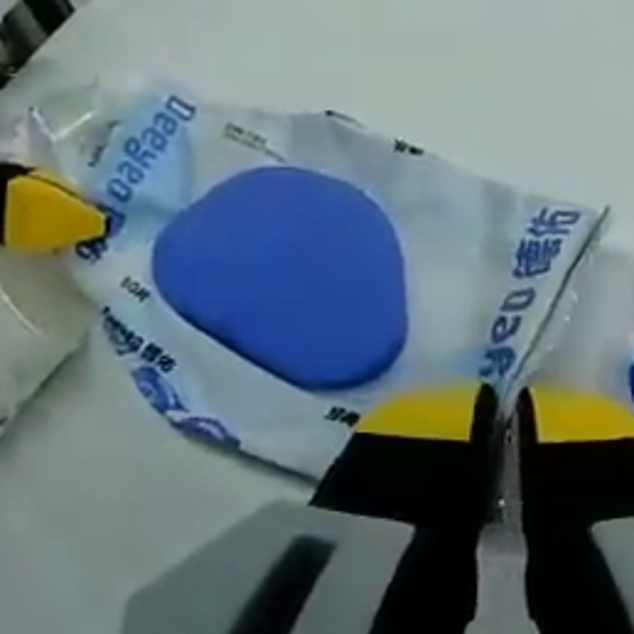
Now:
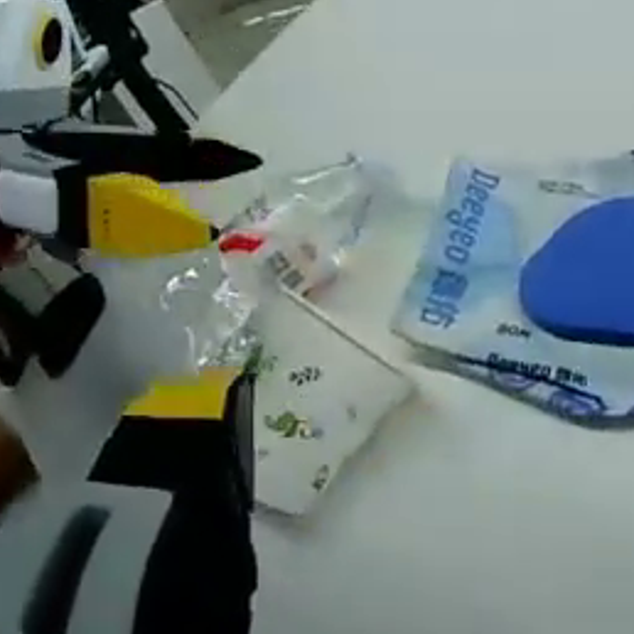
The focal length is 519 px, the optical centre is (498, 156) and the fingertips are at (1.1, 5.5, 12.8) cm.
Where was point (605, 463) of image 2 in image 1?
[151, 462]
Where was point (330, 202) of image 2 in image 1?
[65, 128]
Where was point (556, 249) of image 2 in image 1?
[205, 209]
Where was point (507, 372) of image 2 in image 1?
[114, 329]
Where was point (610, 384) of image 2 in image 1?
[193, 382]
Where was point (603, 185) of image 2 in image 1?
[292, 147]
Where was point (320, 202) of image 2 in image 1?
[52, 128]
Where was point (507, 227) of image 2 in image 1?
[181, 170]
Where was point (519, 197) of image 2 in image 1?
[204, 139]
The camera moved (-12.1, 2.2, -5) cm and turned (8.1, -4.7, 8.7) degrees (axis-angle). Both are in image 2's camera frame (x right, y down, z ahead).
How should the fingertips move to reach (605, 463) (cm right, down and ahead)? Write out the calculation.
In image 1: (151, 462)
Lens distortion: too large to triangulate
Depth ≈ 16.8 cm
Right of the camera ≈ 4.1 cm
Down from the camera ≈ 11.6 cm
Offset = (right, down, depth) - fingertips = (4.1, 11.6, 16.8) - (1.1, 5.5, 12.8) = (3.0, 6.1, 4.0) cm
Is that point where the fingertips would close? no
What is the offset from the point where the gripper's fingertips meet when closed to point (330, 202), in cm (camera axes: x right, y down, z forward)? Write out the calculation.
In image 1: (65, 128)
Lens distortion: too large to triangulate
Depth ≈ 27.1 cm
Right of the camera ≈ -9.1 cm
Down from the camera ≈ 2.5 cm
Offset = (right, down, depth) - fingertips = (-9.1, 2.5, 27.1) - (1.1, 5.5, 12.8) = (-10.2, -3.0, 14.3) cm
Is that point where the fingertips would close? no
